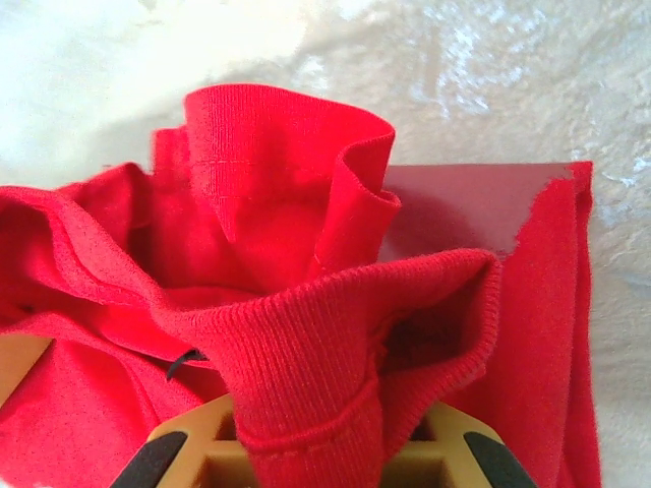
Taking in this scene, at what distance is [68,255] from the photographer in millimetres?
127

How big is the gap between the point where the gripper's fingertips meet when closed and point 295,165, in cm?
5.8

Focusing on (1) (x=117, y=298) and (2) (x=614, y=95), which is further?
(1) (x=117, y=298)

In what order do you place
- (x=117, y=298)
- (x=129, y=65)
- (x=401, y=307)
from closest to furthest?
(x=401, y=307) < (x=117, y=298) < (x=129, y=65)

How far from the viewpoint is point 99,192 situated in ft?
0.486

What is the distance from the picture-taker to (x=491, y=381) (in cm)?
10.1

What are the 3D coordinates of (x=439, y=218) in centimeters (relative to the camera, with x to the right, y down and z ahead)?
(3.5, -0.7, 12.1)

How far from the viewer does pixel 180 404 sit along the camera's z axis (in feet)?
0.498

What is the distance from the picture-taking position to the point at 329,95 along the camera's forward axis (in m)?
0.153

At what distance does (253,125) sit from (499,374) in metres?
0.090

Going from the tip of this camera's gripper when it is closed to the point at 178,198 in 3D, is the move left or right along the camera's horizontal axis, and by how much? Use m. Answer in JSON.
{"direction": "left", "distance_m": 0.053}

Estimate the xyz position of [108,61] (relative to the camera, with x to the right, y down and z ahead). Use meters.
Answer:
(-0.135, -0.113, 0.250)

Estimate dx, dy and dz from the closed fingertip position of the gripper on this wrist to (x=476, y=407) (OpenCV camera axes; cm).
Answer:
(3.8, 0.8, 0.7)

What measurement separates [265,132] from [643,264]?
3.97 inches

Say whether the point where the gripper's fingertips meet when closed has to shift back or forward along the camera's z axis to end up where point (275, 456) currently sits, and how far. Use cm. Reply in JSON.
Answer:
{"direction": "back", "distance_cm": 3.7}

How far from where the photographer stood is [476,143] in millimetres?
121

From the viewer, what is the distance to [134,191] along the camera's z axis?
0.151m

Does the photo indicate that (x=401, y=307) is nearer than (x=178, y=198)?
Yes

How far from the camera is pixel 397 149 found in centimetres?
13.6

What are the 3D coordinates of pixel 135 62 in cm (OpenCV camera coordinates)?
(-10.9, -10.4, 23.2)

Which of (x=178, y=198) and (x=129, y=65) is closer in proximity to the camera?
(x=178, y=198)

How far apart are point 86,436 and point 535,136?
0.213m

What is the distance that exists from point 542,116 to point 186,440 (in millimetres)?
117

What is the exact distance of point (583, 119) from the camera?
10.6 centimetres

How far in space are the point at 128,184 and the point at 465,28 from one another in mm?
129

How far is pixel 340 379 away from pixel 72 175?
0.286 m

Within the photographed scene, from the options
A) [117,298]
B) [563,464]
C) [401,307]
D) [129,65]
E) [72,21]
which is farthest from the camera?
[72,21]
